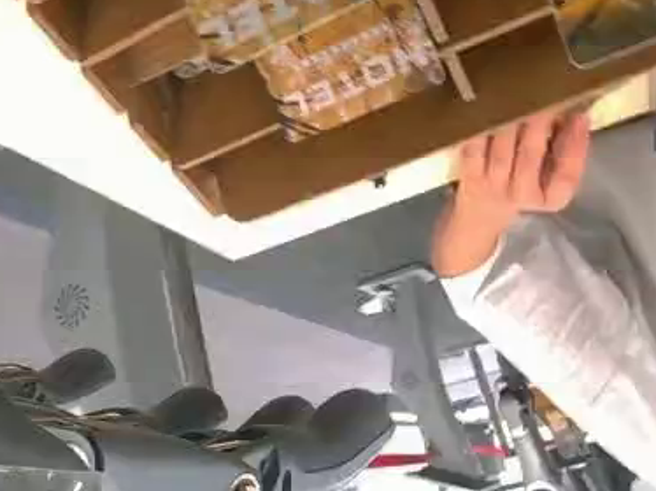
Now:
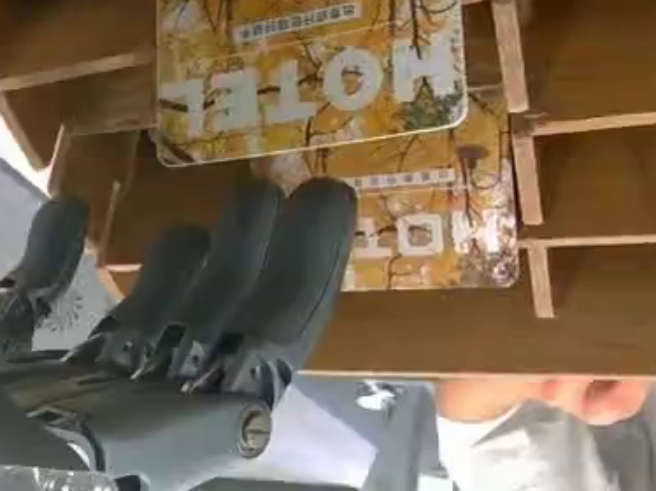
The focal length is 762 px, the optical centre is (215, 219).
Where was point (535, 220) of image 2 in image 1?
[443, 37]
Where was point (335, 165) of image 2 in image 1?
[311, 45]
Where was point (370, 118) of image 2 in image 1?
[333, 3]
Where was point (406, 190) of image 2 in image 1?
[360, 46]
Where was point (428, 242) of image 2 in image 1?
[384, 73]
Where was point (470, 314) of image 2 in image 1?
[423, 110]
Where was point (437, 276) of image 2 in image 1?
[396, 91]
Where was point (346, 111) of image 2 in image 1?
[317, 3]
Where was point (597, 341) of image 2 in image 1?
[505, 102]
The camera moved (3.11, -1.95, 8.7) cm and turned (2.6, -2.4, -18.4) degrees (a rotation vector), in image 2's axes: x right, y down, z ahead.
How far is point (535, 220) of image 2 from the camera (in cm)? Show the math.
In image 1: (443, 37)
Lens distortion: small
With the camera's turn undone = (443, 37) rotated by (-2.6, 2.4, 18.4) degrees = (517, 157)
Parallax in y = 157 - 220 = -63 px
Pixels from centre = 157 - 219 = -62 px
Depth = (focal length × move down - pixels from centre × move ahead) / parallax = (762 × (-1.95) - (-62) × 8.7) / (-63) = (-1485.9 - (-539.4)) / (-63) = -946.5 / (-63) = 15.0 cm
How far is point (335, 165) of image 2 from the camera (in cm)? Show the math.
In image 1: (311, 45)
Lens distortion: small
With the camera's turn undone = (311, 45) rotated by (-2.6, 2.4, 18.4) degrees = (387, 123)
Parallax in x = 387 - 335 = 52 px
Pixels from centre = 387 - 215 = 172 px
Depth = (focal length × move right - pixels from centre × move ahead) / parallax = (762 × 3.11 - 172 × 8.7) / 52 = (2369.82 - 1496.4) / 52 = 873.42 / 52 = 16.8 cm
